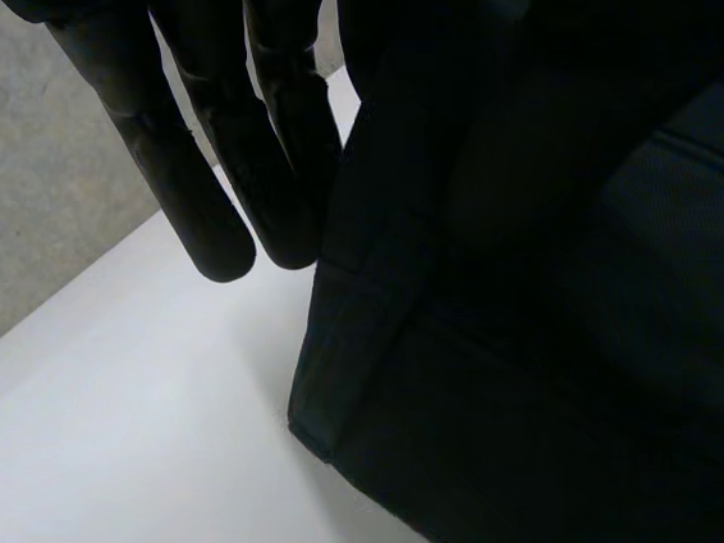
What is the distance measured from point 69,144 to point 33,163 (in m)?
0.037

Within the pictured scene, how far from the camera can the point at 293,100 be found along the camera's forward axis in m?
0.137

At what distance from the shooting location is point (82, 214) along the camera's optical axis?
50.9cm

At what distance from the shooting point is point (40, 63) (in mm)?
452

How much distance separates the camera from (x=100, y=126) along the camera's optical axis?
1.609ft

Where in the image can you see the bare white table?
[111,446]

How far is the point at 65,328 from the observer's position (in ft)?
1.425

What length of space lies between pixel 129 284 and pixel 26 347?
4.98 inches

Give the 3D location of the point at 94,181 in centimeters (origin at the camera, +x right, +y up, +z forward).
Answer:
(-27.2, 9.2, 50.3)

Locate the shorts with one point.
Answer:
[560, 343]

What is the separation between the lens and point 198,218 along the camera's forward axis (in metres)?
0.124

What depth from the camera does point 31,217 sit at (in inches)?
19.23

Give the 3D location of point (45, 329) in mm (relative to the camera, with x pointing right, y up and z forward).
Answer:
(-293, -54, 458)

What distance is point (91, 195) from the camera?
50.6 centimetres
